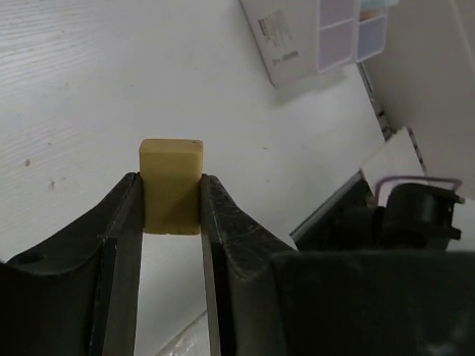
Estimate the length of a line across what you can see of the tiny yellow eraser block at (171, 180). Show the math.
Physical size ≈ 3.5 cm
Edges: (171, 140), (171, 234)
Size in the image = 234 - 140 = 94 px
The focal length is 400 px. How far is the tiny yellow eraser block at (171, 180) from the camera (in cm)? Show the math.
Depth = focal length × physical size / size in the image = 400 × 3.5 / 94 = 14.9 cm
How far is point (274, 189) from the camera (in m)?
0.499
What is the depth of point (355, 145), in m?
0.631
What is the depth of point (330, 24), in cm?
51.0
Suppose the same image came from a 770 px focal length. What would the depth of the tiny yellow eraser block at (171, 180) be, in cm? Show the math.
Depth = focal length × physical size / size in the image = 770 × 3.5 / 94 = 28.7 cm
